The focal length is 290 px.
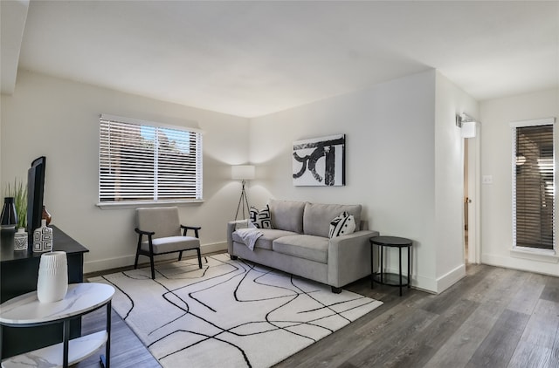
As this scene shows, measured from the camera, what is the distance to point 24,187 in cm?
337

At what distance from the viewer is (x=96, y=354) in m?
2.06

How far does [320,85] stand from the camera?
152 inches

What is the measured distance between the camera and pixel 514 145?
164 inches

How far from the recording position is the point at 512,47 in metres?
2.74

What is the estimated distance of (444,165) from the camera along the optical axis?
135 inches

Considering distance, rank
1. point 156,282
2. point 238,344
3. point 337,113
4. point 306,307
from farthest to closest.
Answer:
point 337,113
point 156,282
point 306,307
point 238,344

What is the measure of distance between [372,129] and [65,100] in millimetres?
3936

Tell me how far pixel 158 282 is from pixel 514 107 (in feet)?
17.6

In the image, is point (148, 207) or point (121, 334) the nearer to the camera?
point (121, 334)

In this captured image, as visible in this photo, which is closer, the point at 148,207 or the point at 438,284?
the point at 438,284

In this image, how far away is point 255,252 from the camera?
13.5ft

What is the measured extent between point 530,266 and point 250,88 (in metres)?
4.56

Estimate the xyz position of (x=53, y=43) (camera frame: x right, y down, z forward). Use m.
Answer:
(-2.10, -1.31, 2.71)

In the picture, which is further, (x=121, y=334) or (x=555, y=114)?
(x=555, y=114)

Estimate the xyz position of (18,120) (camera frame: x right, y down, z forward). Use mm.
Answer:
(-3002, -729, 3359)

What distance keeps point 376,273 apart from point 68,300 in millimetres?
3212

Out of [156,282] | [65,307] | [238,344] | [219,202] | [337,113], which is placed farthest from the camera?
[219,202]

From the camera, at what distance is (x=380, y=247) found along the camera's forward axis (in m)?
3.68

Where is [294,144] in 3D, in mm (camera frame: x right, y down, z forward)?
(251, -653, 4797)

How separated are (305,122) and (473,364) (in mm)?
3647

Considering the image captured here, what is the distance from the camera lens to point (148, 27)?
243 centimetres

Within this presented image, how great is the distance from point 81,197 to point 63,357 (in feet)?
9.46
